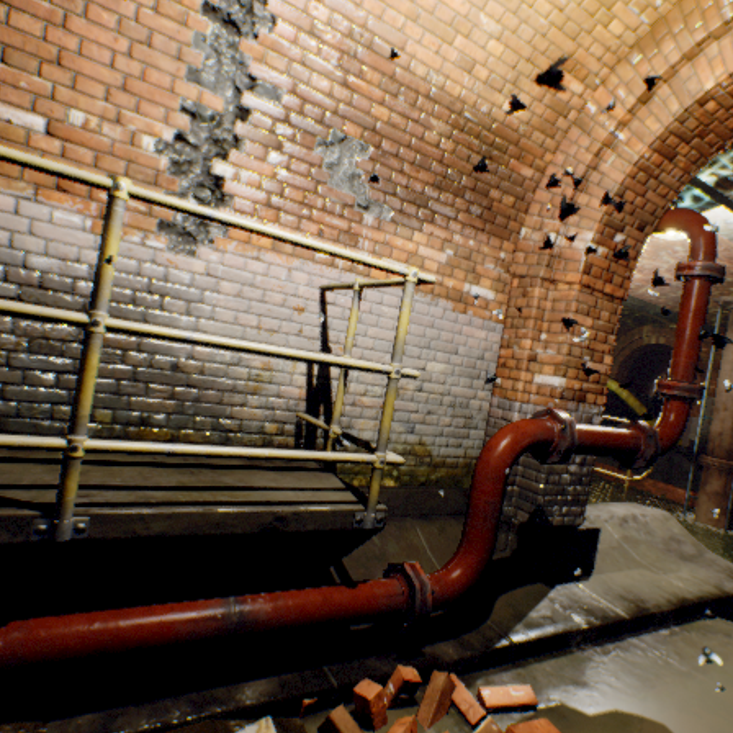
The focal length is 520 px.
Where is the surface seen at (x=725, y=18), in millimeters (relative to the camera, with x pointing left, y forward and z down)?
(-2431, 3308, -2346)

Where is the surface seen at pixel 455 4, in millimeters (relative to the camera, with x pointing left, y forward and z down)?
(-618, 3502, -2442)

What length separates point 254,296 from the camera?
12.2 ft

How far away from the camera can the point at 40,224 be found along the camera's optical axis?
3.13 metres

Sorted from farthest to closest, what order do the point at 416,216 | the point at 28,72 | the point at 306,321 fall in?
the point at 416,216 > the point at 306,321 > the point at 28,72

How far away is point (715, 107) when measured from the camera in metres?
3.64

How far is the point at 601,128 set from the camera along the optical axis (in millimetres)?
4088

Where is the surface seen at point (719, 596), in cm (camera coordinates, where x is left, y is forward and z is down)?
(-329, 454, 214)

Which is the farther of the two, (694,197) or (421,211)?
(694,197)

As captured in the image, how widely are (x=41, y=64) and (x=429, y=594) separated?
11.7 ft

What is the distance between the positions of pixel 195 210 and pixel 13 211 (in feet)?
5.09

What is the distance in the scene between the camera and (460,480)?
189 inches

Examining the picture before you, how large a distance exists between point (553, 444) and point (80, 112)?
3.43m

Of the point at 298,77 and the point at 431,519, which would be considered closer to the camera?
the point at 298,77

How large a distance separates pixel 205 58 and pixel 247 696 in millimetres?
3501

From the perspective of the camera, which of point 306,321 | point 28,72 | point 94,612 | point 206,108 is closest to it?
point 94,612

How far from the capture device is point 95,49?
309 centimetres

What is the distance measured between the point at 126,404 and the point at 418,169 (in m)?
2.68

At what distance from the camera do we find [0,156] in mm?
1867

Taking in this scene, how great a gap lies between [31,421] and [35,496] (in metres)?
1.21

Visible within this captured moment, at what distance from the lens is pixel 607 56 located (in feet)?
12.9

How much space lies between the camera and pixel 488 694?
2766 millimetres
